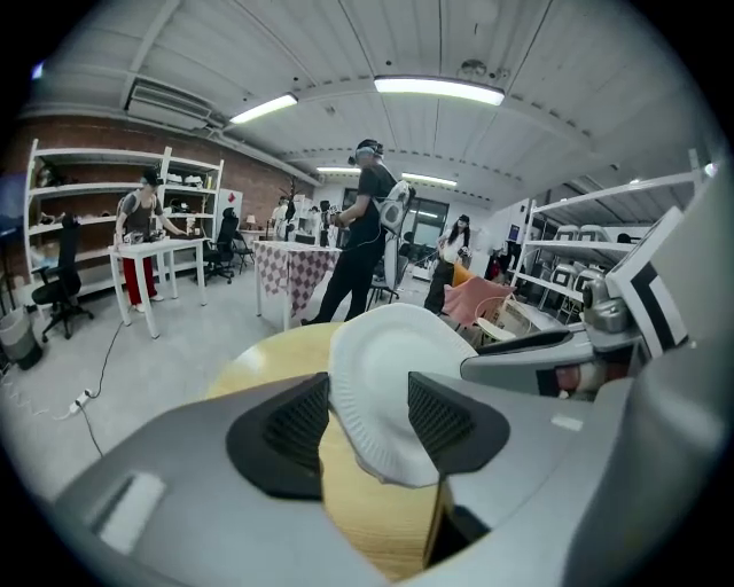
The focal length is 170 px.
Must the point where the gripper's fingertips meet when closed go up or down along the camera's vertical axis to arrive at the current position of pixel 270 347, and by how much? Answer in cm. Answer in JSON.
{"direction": "down", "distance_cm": 7.6}

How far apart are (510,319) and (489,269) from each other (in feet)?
8.72

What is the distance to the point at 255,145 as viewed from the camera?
116.80 inches

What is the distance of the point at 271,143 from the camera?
9.872 ft

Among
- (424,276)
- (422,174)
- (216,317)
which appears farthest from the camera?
(424,276)

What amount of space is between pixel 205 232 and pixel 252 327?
2.56 metres

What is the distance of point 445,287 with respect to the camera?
2.16 meters

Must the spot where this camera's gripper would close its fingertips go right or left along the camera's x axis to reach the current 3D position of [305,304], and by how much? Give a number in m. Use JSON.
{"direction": "left", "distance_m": 0.545}

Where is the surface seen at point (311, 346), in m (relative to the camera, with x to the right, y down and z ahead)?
(-0.123, 0.135, 0.393)

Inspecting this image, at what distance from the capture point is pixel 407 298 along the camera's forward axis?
128.52 inches

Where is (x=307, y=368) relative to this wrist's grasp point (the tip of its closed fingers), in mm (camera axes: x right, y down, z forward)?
(-120, 106, 216)

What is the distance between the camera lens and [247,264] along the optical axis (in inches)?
129.96

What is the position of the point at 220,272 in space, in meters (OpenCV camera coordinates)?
(-2.314, -0.294, 2.350)

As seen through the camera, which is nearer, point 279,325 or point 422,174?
point 279,325

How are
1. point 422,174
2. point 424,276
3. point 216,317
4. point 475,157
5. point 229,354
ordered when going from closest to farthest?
point 229,354
point 216,317
point 475,157
point 422,174
point 424,276

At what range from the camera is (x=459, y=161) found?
2.67m

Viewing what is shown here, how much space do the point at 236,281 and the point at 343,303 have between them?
5.784 ft

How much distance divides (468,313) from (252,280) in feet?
10.37

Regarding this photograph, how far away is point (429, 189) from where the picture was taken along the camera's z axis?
4693mm

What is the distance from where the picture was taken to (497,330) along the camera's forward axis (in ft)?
4.45

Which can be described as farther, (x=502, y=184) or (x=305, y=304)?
(x=502, y=184)

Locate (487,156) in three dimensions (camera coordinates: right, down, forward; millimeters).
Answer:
(2173, -2330, 2156)

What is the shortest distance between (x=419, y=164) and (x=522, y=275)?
305.7 cm

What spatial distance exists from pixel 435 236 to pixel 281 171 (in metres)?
4.89

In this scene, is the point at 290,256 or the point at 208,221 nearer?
the point at 290,256

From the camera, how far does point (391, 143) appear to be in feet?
8.88

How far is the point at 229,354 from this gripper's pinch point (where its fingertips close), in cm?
152.8
